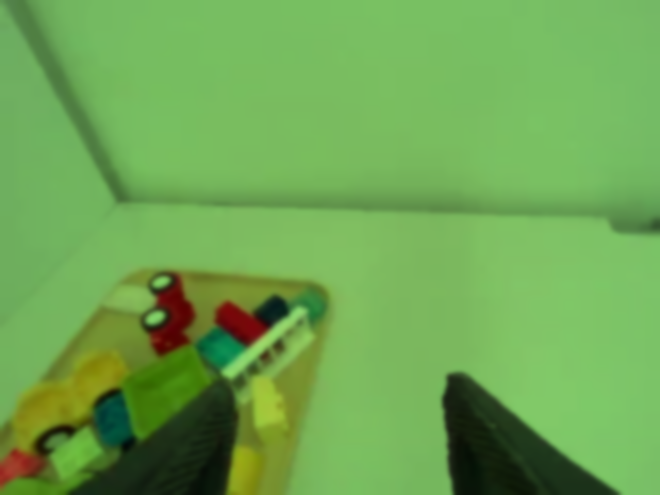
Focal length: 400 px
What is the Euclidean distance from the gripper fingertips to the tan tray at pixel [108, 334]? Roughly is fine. 17 inches.
